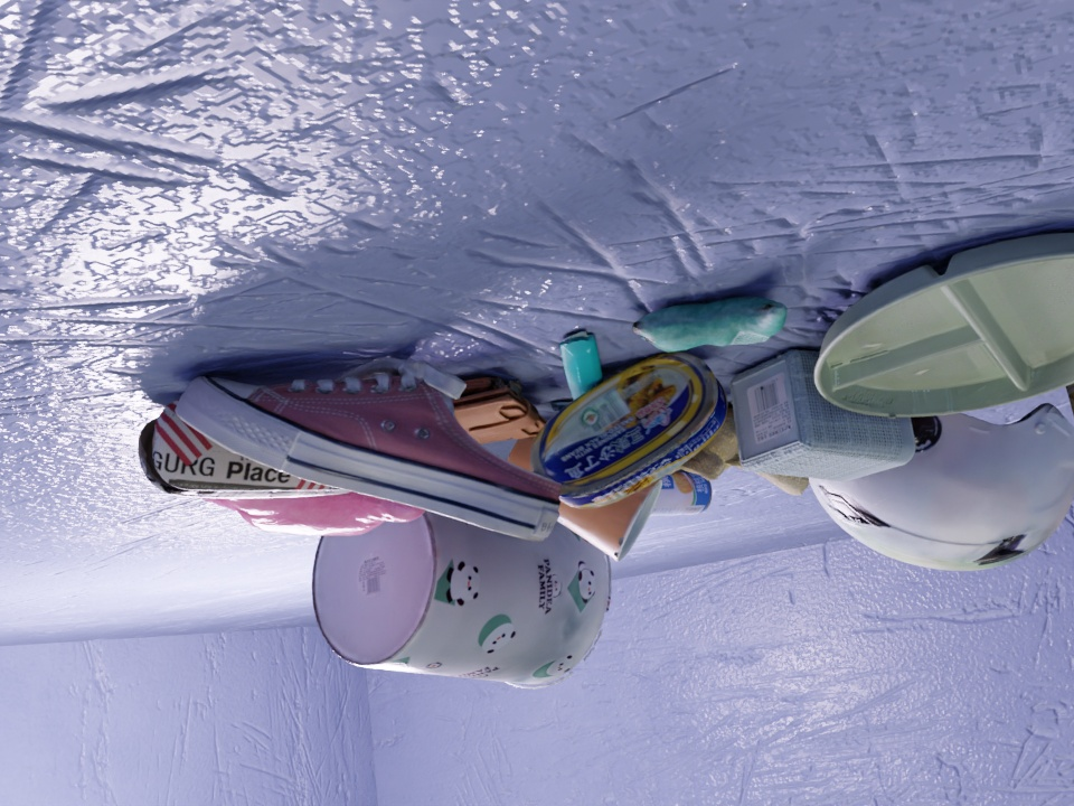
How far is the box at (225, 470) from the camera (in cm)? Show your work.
Edges: (166, 407), (344, 493)
Actual size ≈ 13.5 cm
Size in pixels = √((344 - 166)² + (493 - 407)²) = 198 px
Focal length ≈ 1030 px
Depth = focal length · actual size / size in pixels = 1030 · 13.5 / 198 = 70.2 cm
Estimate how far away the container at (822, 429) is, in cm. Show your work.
Edges: (735, 423), (912, 423)
Actual size ≈ 13.8 cm
Size in pixels = 912 - 735 = 177 px
Depth = focal length · actual size / size in pixels = 1030 · 13.8 / 177 = 80.3 cm
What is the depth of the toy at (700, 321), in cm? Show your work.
Edges: (633, 329), (787, 314)
Actual size ≈ 9.5 cm
Size in pixels = √((787 - 633)² + (329 - 314)²) = 155 px
Depth = focal length · actual size / size in pixels = 1030 · 9.5 / 155 = 63.1 cm
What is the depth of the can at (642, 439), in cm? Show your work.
Edges: (542, 474), (711, 371)
Actual size ≈ 14.3 cm
Size in pixels = √((711 - 542)² + (474 - 371)²) = 198 px
Depth = focal length · actual size / size in pixels = 1030 · 14.3 / 198 = 74.4 cm
